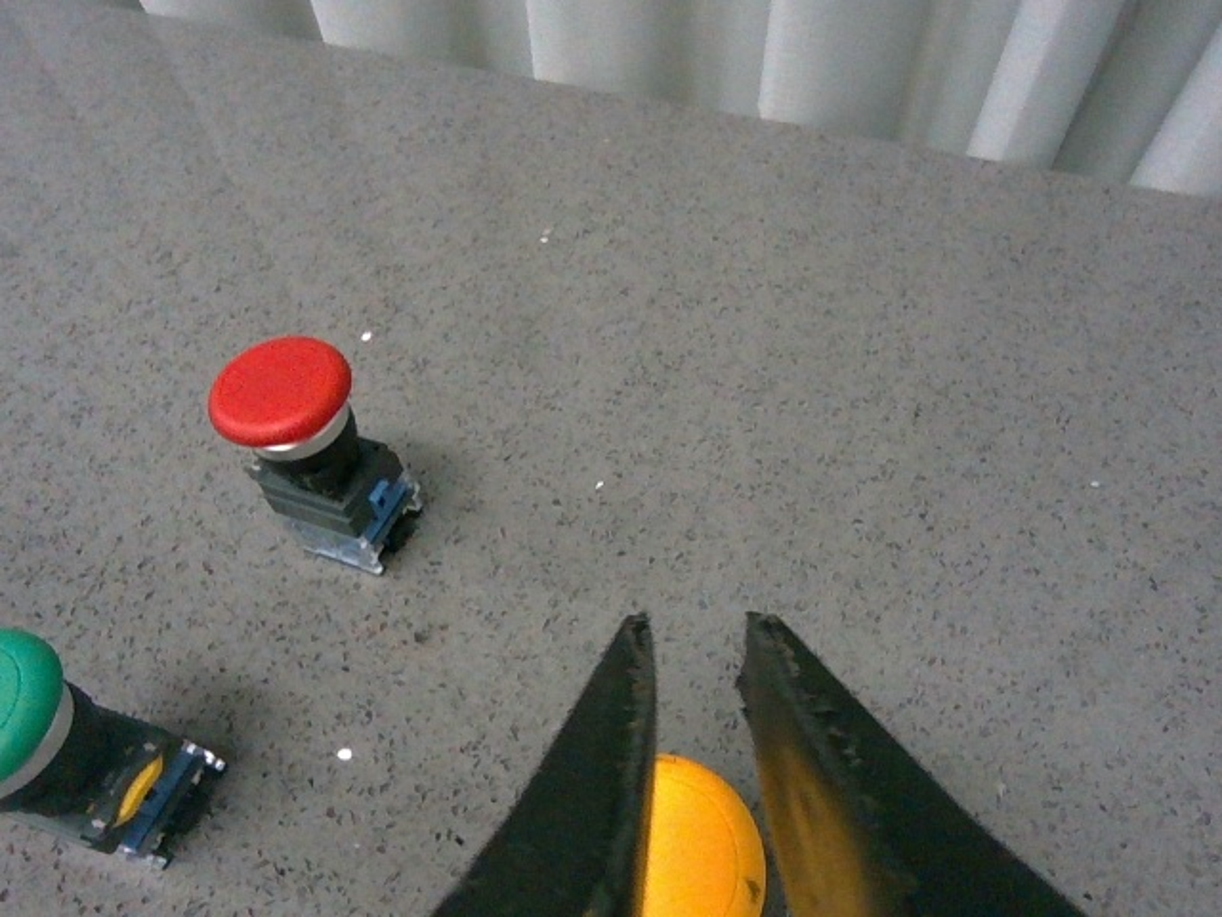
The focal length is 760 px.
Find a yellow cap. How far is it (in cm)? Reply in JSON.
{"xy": [707, 849], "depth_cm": 13.8}
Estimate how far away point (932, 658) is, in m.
0.238
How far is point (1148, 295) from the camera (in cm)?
33.2
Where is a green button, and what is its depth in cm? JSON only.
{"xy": [31, 673], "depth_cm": 16.7}
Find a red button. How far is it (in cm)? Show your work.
Pixel: (287, 386)
Edge pixels: (212, 391), (350, 391)
Apparent size = 350 - 212 = 138 px
Actual size ≈ 3.7 cm
Distance from the camera = focal length × actual size / apparent size = 760 × 3.7 / 138 = 20.4 cm
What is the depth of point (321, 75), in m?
0.464
